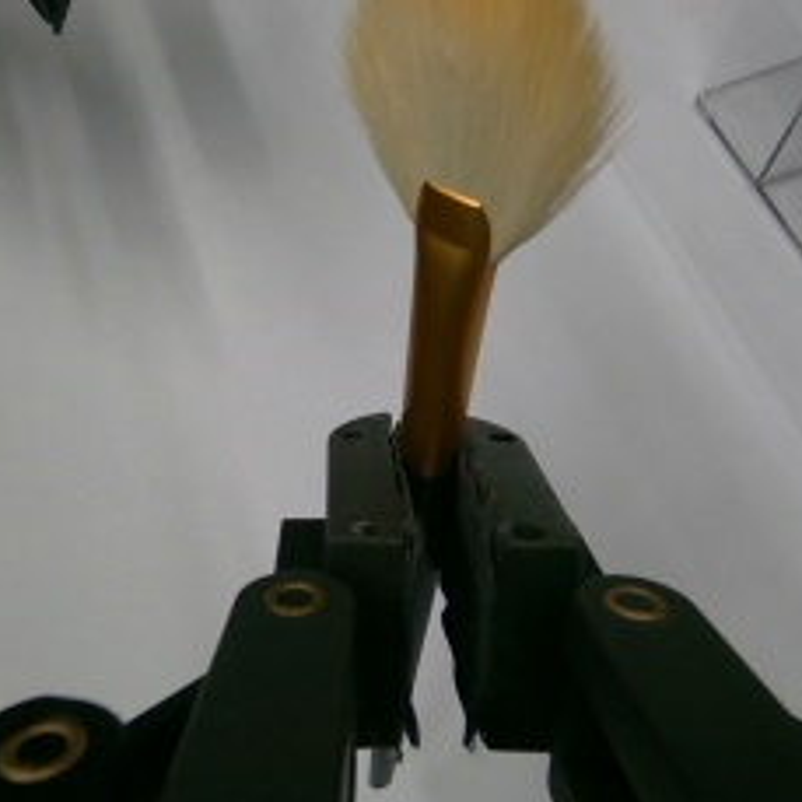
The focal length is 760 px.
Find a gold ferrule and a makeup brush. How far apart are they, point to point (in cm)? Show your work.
Gold ferrule: pixel (453, 271), depth ~ 8.2 cm
Makeup brush: pixel (481, 75), depth ~ 7.8 cm
Difference in the image plane ~ 1.9 cm
Depth difference = 8.2 - 7.8 = 0.4 cm
Total distance = sqrt(difference in the image plane**2 + depth difference**2) = sqrt(1.9**2 + 0.4**2) = 1.9 cm
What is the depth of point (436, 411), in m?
0.091
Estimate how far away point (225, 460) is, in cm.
22.8
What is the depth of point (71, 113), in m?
0.289
